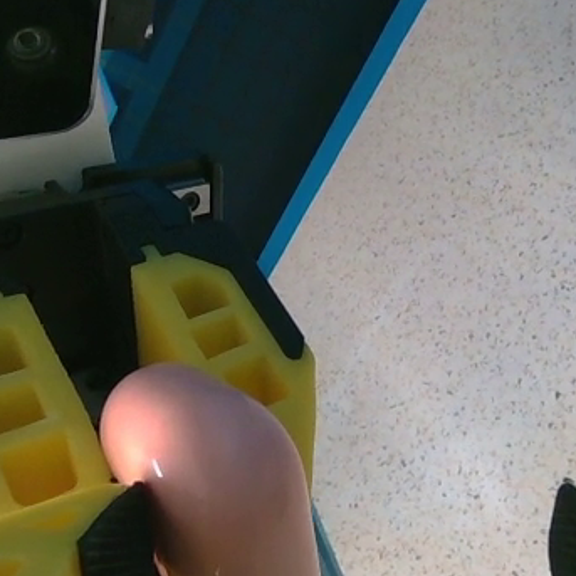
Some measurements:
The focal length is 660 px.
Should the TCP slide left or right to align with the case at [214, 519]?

The answer is left.

